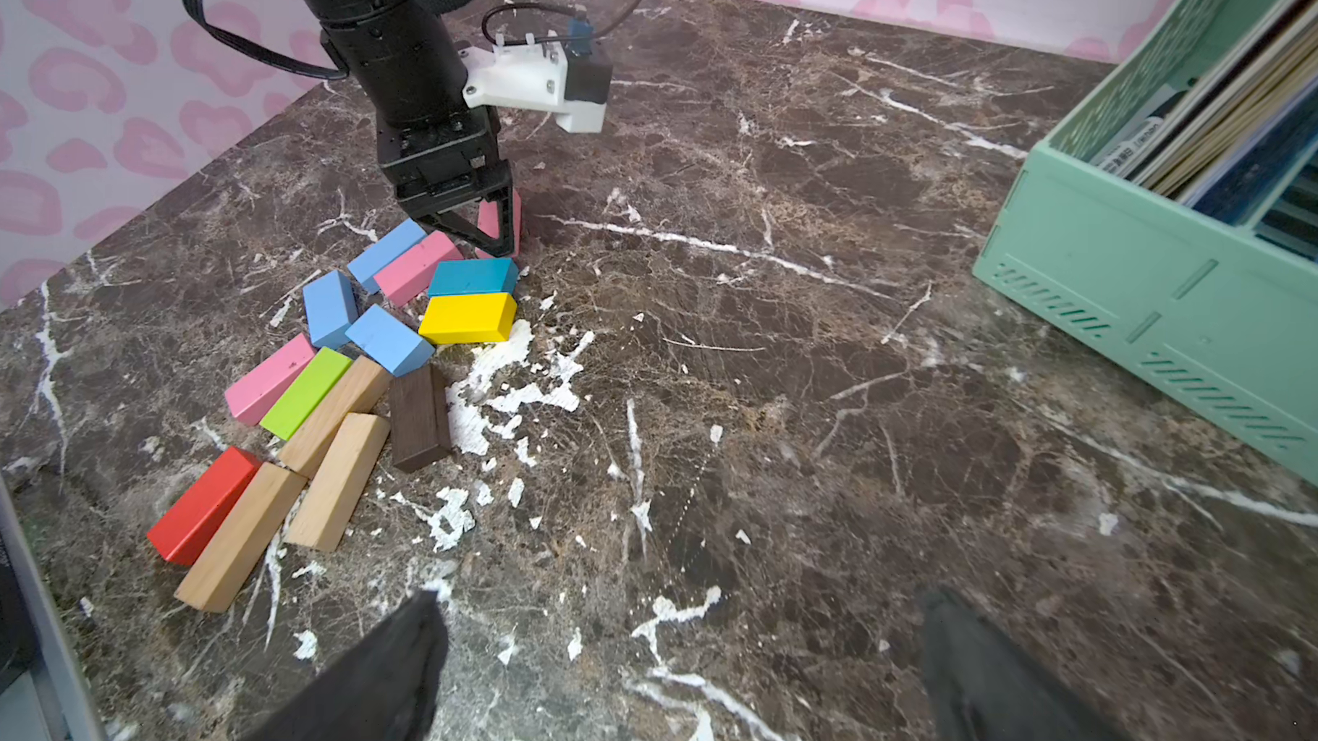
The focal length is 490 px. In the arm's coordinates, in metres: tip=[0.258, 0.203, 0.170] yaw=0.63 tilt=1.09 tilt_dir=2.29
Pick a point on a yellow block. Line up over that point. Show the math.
Yellow block: pixel (468, 318)
Going straight down, the gripper lands at: (734, 672)
Error right in the image ≈ -0.172 m
Error up in the image ≈ 0.191 m
Image right, in the arm's axes = (cos(yaw), sin(yaw)) = (cos(0.63), sin(0.63)) = (0.808, 0.589)
Image up, in the arm's axes = (-sin(yaw), cos(yaw)) = (-0.589, 0.808)
Move = error right × image right + error up × image up = -0.172 × (0.808, 0.589) + 0.191 × (-0.589, 0.808) = (-0.251, 0.053) m
Target = tip + move = (0.258, 0.203) + (-0.251, 0.053) = (0.007, 0.256) m
Length of the move = √((-0.251)² + 0.053²) = 0.257 m
Lined up already (within 0.02 m)? 0.257 ≥ 0.02, so no
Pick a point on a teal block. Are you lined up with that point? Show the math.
Teal block: pixel (471, 276)
Going straight down, the gripper lands at: (734, 672)
Error right in the image ≈ -0.179 m
Error up in the image ≈ 0.227 m
Image right, in the arm's axes = (cos(yaw), sin(yaw)) = (cos(0.63), sin(0.63)) = (0.808, 0.589)
Image up, in the arm's axes = (-sin(yaw), cos(yaw)) = (-0.589, 0.808)
Move = error right × image right + error up × image up = -0.179 × (0.808, 0.589) + 0.227 × (-0.589, 0.808) = (-0.278, 0.078) m
Target = tip + move = (0.258, 0.203) + (-0.278, 0.078) = (-0.020, 0.281) m
Length of the move = √((-0.278)² + 0.078²) = 0.289 m
Lined up (within 0.02 m)? 0.289 ≥ 0.02, so no
